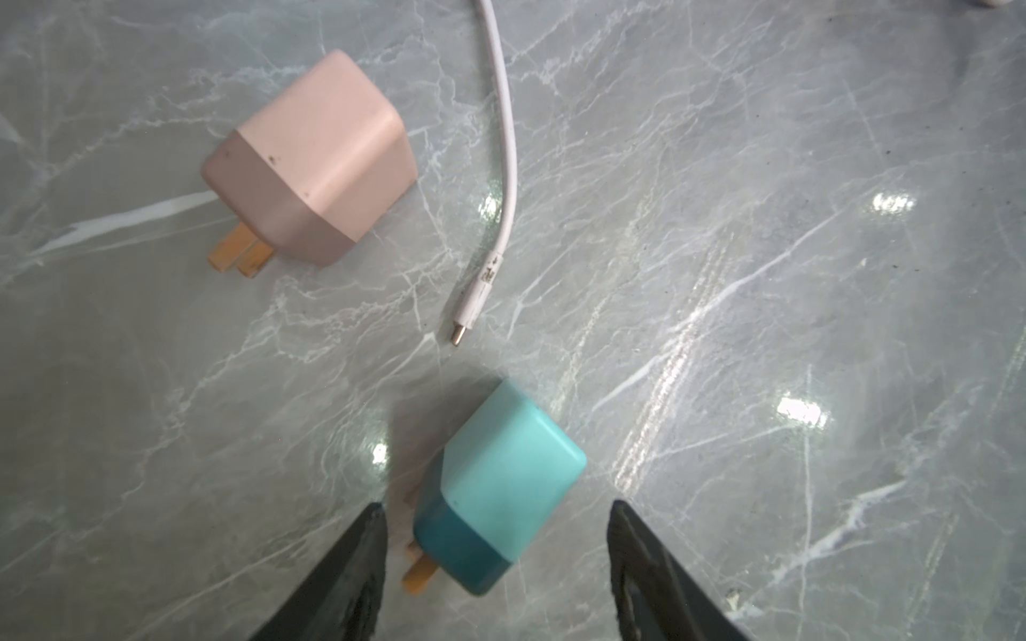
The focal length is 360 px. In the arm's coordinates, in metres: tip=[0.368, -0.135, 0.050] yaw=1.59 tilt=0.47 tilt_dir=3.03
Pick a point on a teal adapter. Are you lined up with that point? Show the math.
Teal adapter: at (499, 489)
Going straight down, the gripper lands at: (502, 518)
Gap right in the image ≈ -0.001 m
Gap up in the image ≈ 0.009 m
Image right, in the arm's axes = (cos(yaw), sin(yaw)) = (cos(1.59), sin(1.59)) = (-0.019, 1.000)
Image up, in the arm's axes = (-sin(yaw), cos(yaw)) = (-1.000, -0.019)
Move = gap right × image right + gap up × image up = -0.001 × (-0.019, 1.000) + 0.009 × (-1.000, -0.019) = (-0.009, -0.001) m
Goal = tip + move = (0.368, -0.135) + (-0.009, -0.001) = (0.359, -0.136) m
Distance to move = √((-0.009)² + (-0.001)²) = 0.009 m
Lined up (within 0.02 m)? 0.009 < 0.02, so yes
